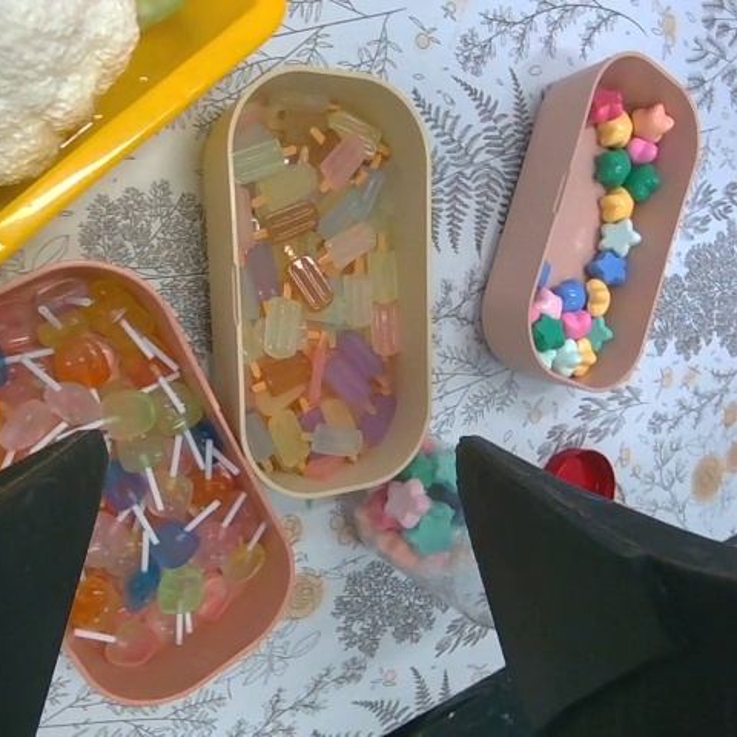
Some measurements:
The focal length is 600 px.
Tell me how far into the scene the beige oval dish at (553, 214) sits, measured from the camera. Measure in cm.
The camera is 32.3 centimeters from the beige oval dish at (553, 214).

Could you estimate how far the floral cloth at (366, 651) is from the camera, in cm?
Approximately 35.7 centimeters.

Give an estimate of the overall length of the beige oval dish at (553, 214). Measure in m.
0.194 meters end to end.

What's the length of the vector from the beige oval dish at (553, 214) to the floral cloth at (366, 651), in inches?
About 10.7 inches.

